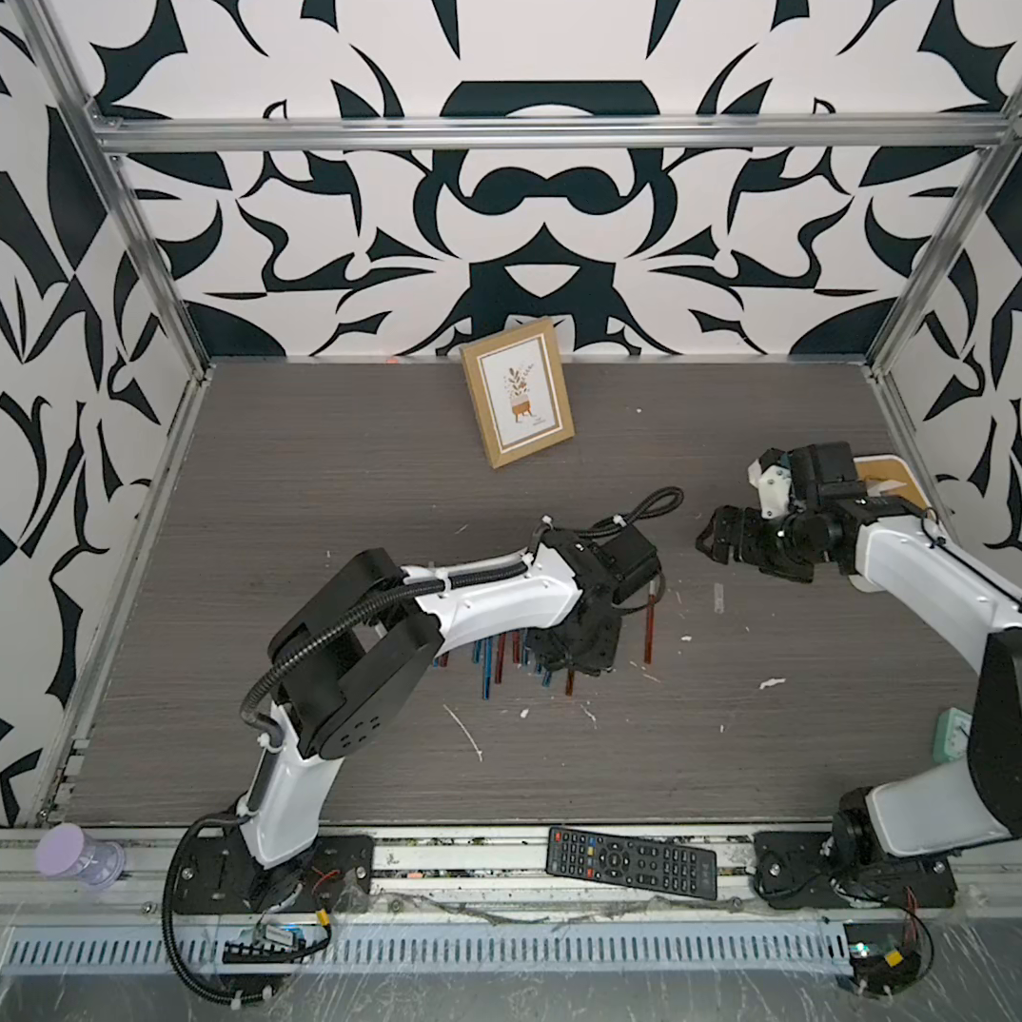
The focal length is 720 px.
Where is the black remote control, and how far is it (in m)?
(585, 853), 0.758 m
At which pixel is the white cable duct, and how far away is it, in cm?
(348, 949), 71.7 cm
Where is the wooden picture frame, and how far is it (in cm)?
(515, 378), 105.8 cm
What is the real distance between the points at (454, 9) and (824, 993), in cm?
111.1
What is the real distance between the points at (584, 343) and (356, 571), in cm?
81.8
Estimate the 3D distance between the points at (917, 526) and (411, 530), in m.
0.641
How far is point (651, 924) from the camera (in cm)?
73.2
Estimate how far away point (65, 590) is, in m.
0.915
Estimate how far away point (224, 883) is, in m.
0.744
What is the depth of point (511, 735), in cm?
85.4
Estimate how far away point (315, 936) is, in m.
0.723
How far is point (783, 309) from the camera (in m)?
1.198
